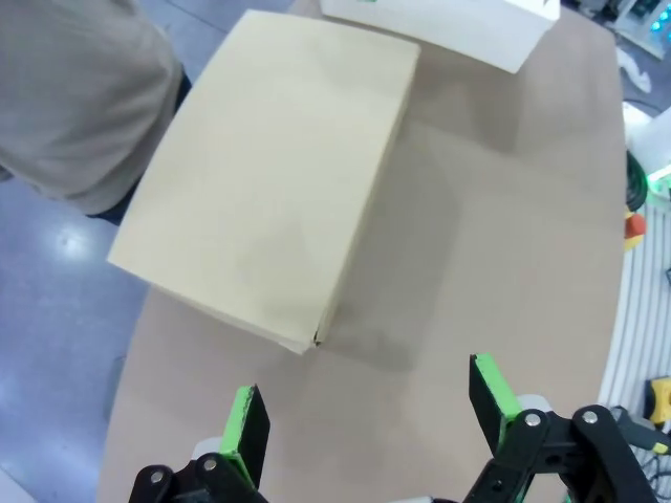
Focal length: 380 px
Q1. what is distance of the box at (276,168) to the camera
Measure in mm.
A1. I'd say 335 mm.

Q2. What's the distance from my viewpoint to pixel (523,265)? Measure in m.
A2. 0.445 m from the camera.

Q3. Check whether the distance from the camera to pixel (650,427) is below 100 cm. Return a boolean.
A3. True

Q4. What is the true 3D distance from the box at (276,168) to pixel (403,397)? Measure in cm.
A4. It's about 28.3 cm.

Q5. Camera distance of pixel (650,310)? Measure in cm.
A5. About 55.8 cm from the camera.

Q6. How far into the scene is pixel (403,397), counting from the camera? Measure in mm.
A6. Somewhere near 414 mm.

